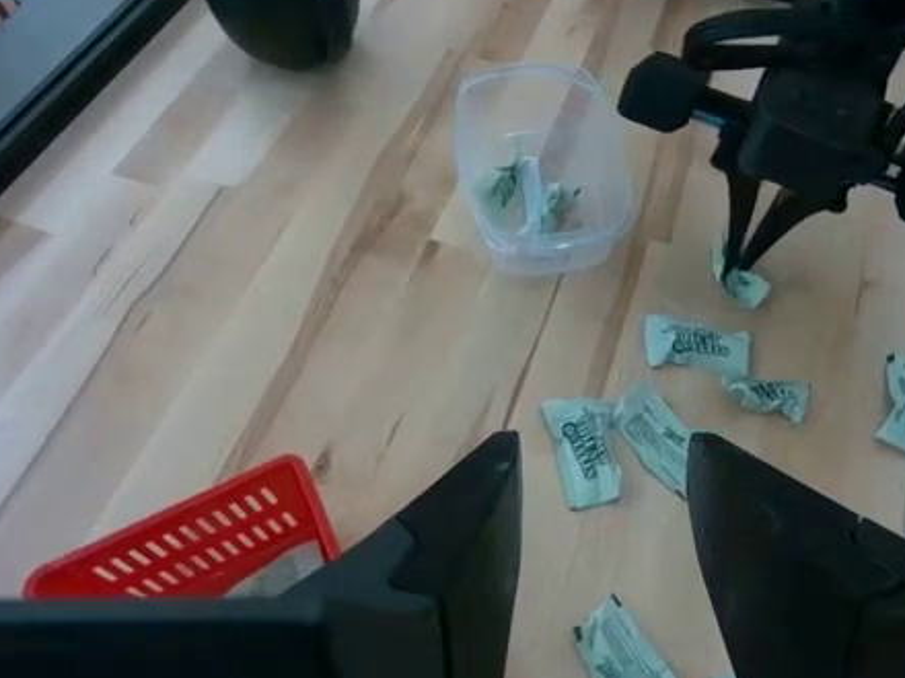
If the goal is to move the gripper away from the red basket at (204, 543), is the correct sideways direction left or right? right
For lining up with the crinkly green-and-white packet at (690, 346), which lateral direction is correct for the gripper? right
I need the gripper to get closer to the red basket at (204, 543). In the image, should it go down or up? down
